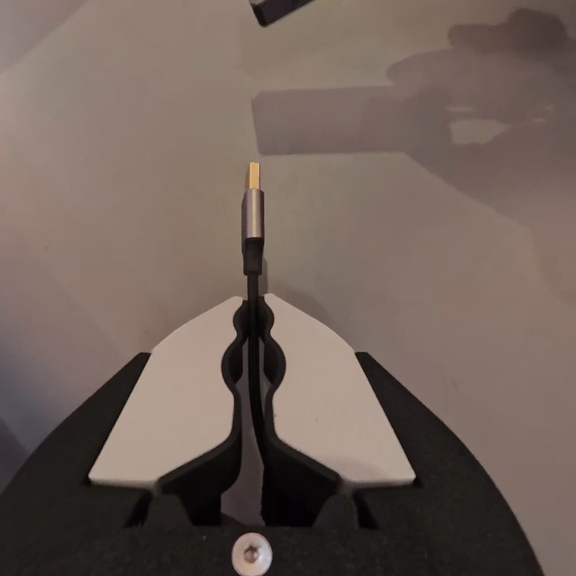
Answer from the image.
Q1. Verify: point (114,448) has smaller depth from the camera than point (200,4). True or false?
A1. true

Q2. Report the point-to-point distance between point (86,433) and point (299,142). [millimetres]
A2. 169

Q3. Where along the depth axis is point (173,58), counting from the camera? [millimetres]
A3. 193

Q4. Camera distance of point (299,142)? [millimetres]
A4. 187

